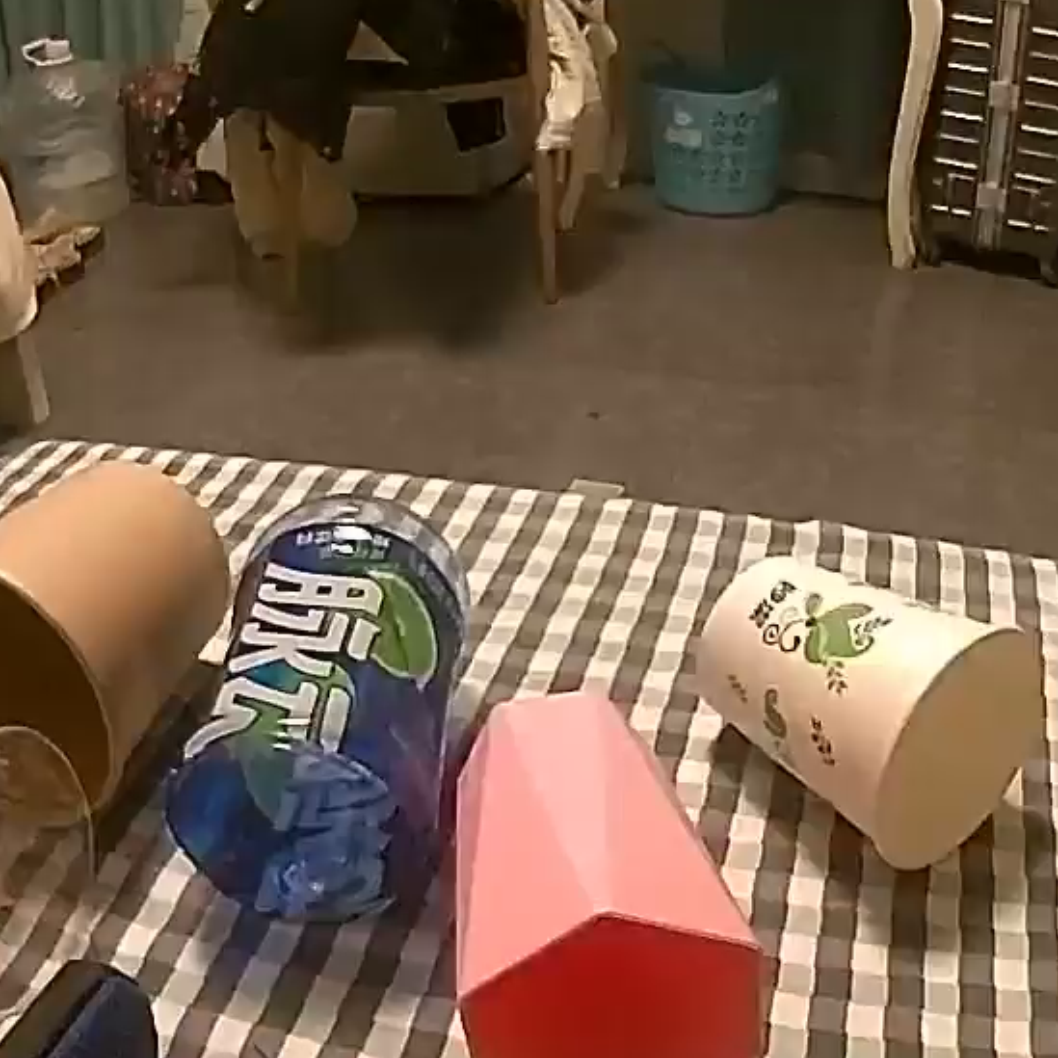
Seen from the wrist camera, is moving the white printed cup located at column 906, row 710 toward the blue drink can located at column 307, row 798 a move to the right or to the left?
Left.
Relative to the photo, should the pink hexagonal cup located at column 608, row 962 be pushed down or up so it arrives at the white printed cup located at column 906, row 710?
Up.
To reach the white printed cup located at column 906, row 710, does the pink hexagonal cup located at column 608, row 962 need to go left or right, judging by the image?
Right.
Is the gripper opening of 12 centimetres wide enough to fit around the white printed cup located at column 906, row 710? Reply YES or NO.
YES.
State whether the brown paper cup located at column 72, row 615 lies to the right or left of the blue drink can located at column 307, row 798 as seen in the image.
Left.
If someone slid the blue drink can located at column 307, row 798 over to the brown paper cup located at column 72, row 615, would it travel up or down in the frame?
Up.
